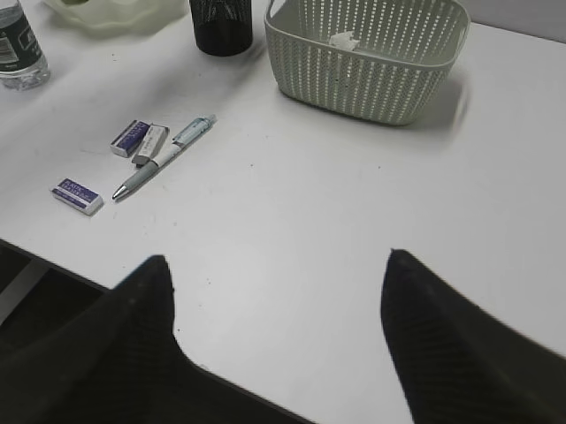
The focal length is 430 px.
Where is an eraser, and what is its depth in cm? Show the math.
Position in the image: (78, 197)
Edge pixels: (58, 185), (99, 208)
Size in the image = sqrt((99 - 58)^2 + (208 - 185)^2) = 47 px
Real size ≈ 4.6 cm
Depth = focal length * real size / size in the image = 430 * 4.6 / 47 = 42.1 cm
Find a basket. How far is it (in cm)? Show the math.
Position in the image: (367, 71)
Edge pixels: (271, 63), (454, 63)
Size in the image = 454 - 271 = 183 px
Real size ≈ 18.9 cm
Depth = focal length * real size / size in the image = 430 * 18.9 / 183 = 44.4 cm
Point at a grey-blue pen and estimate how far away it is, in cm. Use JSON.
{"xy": [164, 158], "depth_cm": 44.2}
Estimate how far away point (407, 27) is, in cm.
52.9
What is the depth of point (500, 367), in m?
0.068
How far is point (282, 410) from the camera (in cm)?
31.0
